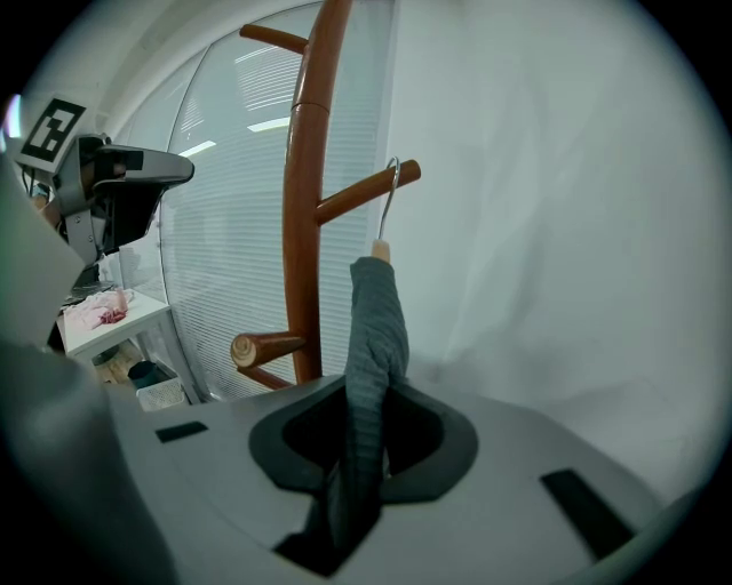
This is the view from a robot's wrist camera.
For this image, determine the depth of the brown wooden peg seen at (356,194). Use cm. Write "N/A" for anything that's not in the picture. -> 11.6
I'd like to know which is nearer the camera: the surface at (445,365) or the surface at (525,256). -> surface at (525,256)
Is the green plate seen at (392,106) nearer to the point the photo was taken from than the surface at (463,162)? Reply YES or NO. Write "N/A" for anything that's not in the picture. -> N/A
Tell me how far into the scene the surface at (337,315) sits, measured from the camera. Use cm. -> 54.1
